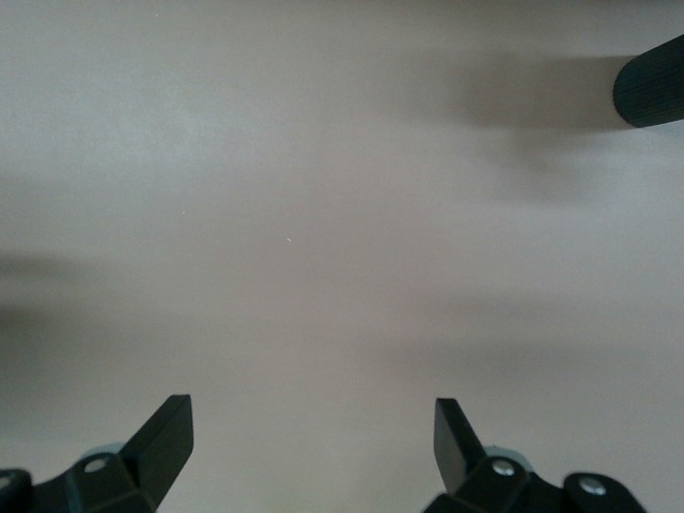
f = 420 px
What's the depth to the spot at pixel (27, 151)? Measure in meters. About 0.555 meters
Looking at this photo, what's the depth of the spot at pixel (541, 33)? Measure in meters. About 0.544 meters
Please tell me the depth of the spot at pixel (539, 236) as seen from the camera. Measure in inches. About 23.0 inches
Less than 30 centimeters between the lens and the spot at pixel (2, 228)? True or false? False
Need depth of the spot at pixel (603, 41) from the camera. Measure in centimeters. About 54.7 centimeters
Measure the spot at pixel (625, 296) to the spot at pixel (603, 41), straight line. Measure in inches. About 14.0 inches
